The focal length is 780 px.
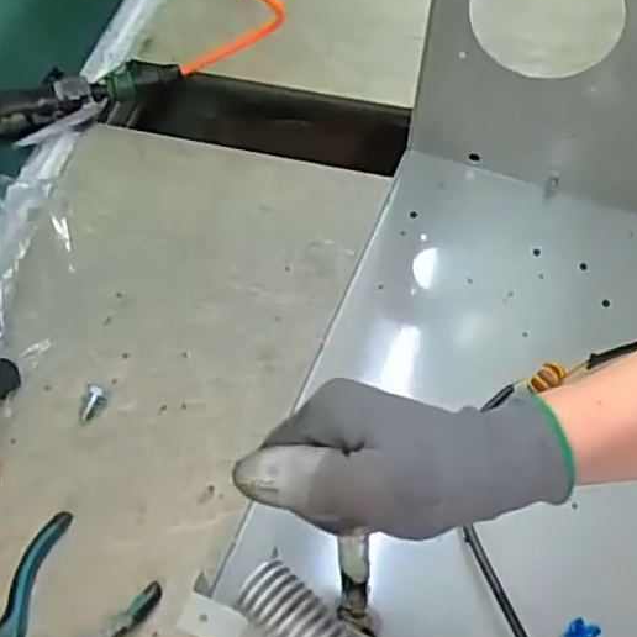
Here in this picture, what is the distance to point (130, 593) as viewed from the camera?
1.754 ft

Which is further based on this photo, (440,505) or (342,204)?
(342,204)

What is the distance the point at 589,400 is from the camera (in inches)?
13.05

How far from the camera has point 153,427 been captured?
597mm

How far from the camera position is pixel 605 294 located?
646 mm

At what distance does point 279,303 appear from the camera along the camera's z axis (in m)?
0.660

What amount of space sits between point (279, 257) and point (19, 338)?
0.741 ft

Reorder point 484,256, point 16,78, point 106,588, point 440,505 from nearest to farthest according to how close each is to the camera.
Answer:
point 440,505 < point 106,588 < point 484,256 < point 16,78

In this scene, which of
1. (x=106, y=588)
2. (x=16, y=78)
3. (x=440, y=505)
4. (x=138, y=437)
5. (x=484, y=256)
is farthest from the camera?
(x=16, y=78)

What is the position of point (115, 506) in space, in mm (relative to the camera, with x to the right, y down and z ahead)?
(-146, 135, 567)

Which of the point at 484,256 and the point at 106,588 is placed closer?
the point at 106,588

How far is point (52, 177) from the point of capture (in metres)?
0.730

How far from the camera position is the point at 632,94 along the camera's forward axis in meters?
0.597

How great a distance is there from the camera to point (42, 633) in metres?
0.516

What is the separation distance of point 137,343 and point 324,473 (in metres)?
0.367

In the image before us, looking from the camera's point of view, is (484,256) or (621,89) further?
(484,256)

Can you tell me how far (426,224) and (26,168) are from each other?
38.2cm

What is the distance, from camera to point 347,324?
2.027 ft

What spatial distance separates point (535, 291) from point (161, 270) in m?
0.316

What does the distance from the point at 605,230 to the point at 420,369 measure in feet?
0.702

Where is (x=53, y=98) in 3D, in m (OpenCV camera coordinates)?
(-0.252, -0.210, 0.731)

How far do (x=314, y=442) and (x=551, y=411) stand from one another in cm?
10.1

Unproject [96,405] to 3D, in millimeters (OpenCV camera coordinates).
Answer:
(-170, 66, 600)
